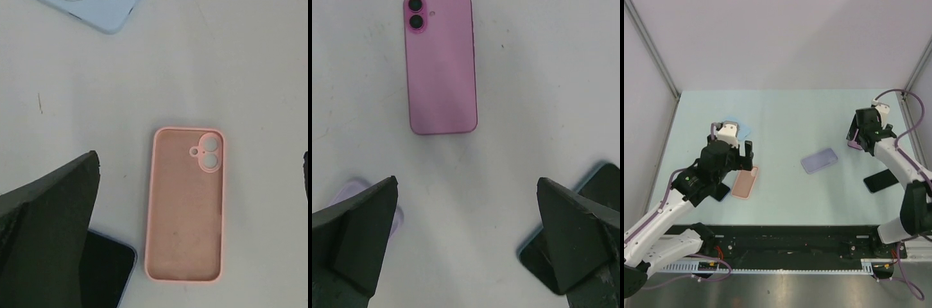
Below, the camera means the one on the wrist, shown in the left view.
(1) Edge to edge, how wide is the empty pink phone case at <185, 206>?
Solution: 8 centimeters
(2) the depth at the empty pink phone case at <185, 206>?
Solution: 35 centimeters
(3) How far off is the dark phone at <98, 278> from whoever took this picture?
Solution: 33 centimeters
